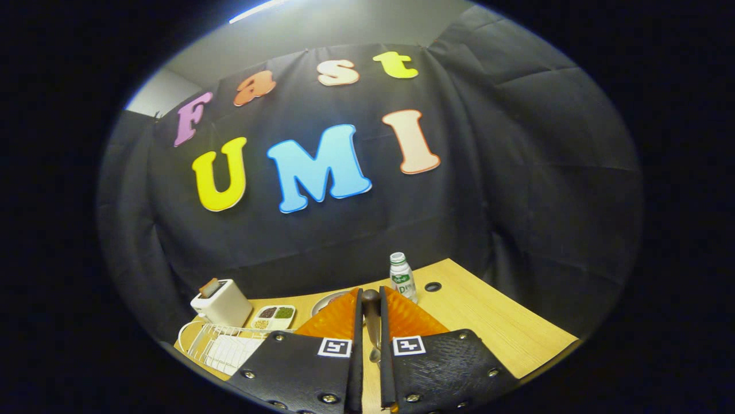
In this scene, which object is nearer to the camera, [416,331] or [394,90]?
[416,331]

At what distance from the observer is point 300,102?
590 millimetres

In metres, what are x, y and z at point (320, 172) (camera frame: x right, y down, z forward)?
(-0.188, -0.170, 0.637)

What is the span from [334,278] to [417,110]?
0.848 metres

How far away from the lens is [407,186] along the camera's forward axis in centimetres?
68.6

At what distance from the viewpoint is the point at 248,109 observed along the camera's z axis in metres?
0.553

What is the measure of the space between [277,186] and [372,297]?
2.086ft

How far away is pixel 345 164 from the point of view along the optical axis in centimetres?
64.7

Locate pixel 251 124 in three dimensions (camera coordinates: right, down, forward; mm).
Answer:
(-500, -424, 567)

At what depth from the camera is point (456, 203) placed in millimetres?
725

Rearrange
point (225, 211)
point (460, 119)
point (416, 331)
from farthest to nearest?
1. point (460, 119)
2. point (225, 211)
3. point (416, 331)

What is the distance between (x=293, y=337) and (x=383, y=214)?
24.70 inches

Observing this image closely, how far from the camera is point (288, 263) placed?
2.115ft

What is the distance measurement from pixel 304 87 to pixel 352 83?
0.689 feet

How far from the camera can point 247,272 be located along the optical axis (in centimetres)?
61.5

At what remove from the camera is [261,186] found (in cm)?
60.5

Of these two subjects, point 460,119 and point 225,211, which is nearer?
point 225,211

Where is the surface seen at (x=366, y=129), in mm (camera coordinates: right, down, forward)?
(-26, -365, 642)

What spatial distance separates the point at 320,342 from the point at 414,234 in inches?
26.39

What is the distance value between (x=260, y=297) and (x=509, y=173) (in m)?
1.164

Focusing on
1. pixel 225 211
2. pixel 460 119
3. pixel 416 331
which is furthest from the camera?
pixel 460 119

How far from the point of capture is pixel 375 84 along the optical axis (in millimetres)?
621
